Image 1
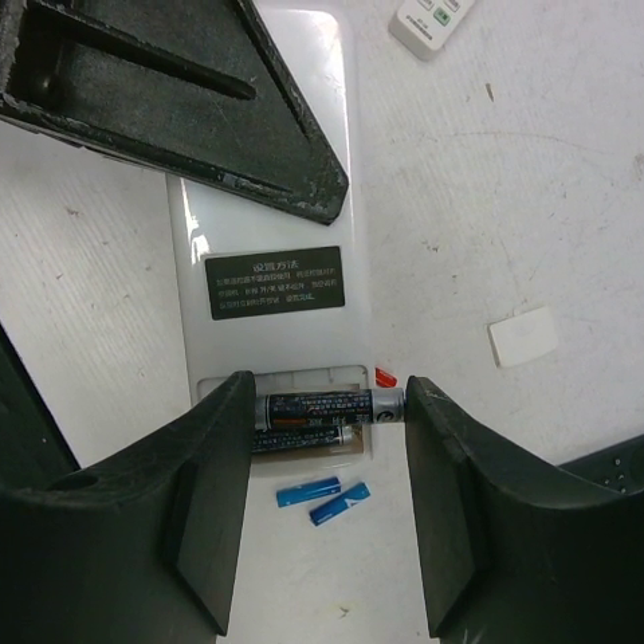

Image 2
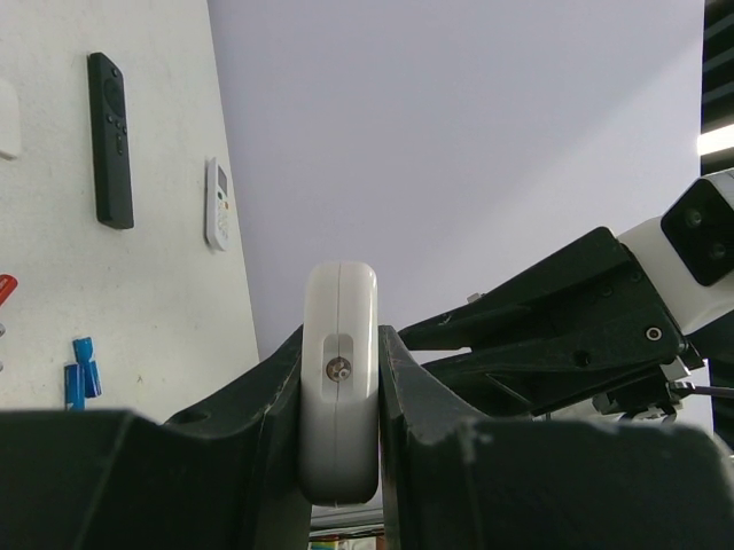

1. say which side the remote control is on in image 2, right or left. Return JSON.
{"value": "left"}
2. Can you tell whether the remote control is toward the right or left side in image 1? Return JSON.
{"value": "right"}
